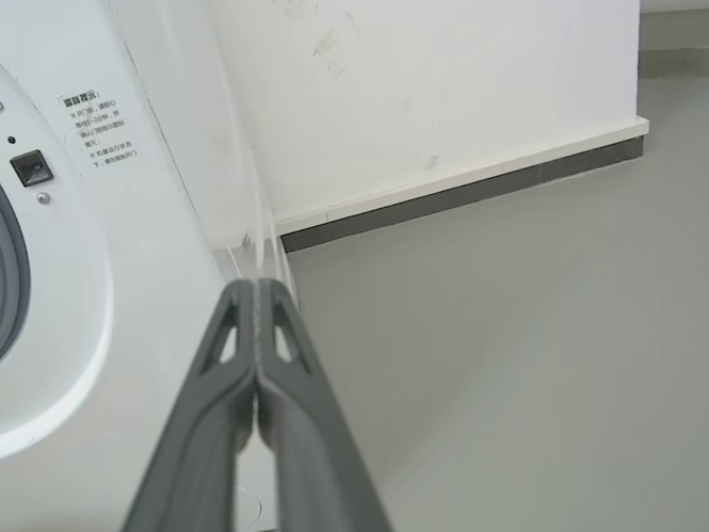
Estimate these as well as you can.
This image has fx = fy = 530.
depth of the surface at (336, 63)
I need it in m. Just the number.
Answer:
0.903
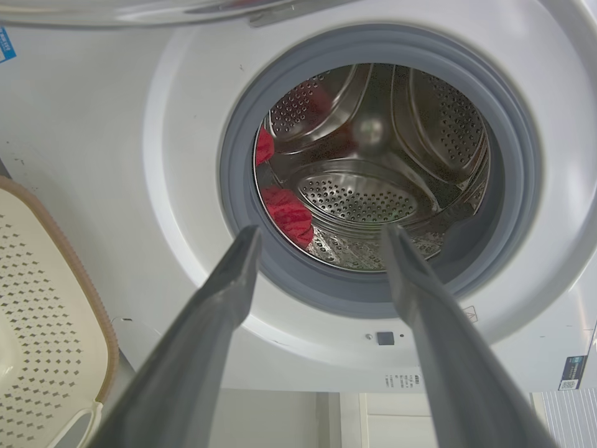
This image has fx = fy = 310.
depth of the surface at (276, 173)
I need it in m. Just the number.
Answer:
0.781
